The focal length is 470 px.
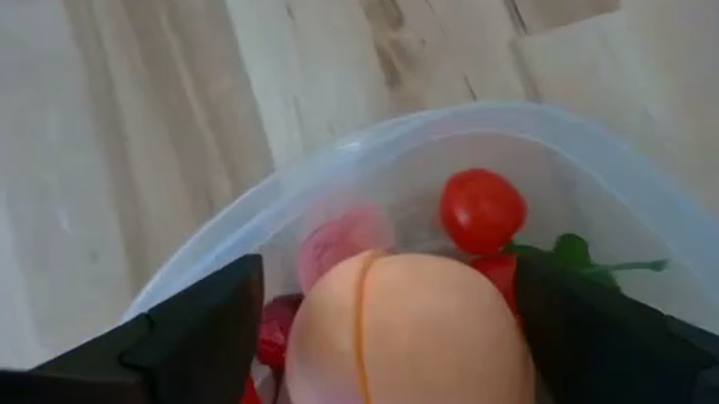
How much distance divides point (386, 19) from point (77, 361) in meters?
0.145

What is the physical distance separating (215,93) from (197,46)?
0.060ft

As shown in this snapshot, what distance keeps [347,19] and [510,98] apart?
0.064m

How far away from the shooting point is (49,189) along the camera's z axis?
0.515ft

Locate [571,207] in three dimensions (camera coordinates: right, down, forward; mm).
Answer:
(70, 2, 155)

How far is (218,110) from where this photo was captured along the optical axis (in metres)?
0.161

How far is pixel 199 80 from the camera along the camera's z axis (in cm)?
16.2

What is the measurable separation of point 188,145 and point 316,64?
0.172 feet

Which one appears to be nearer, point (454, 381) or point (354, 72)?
point (454, 381)

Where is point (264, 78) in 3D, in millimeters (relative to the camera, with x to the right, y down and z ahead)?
(-33, -43, 163)

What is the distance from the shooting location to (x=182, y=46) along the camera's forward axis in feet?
0.536

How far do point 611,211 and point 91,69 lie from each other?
18.5 cm

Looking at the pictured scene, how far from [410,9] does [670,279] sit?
0.128m

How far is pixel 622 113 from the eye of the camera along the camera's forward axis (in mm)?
165

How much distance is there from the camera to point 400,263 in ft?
0.319

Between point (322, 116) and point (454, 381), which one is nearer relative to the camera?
point (454, 381)

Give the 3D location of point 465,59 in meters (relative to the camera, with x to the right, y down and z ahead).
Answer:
(0.038, -0.050, 0.165)

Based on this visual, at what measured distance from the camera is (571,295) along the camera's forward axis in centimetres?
8.5

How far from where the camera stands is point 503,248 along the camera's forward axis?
0.126 meters

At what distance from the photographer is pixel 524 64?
16.6 cm
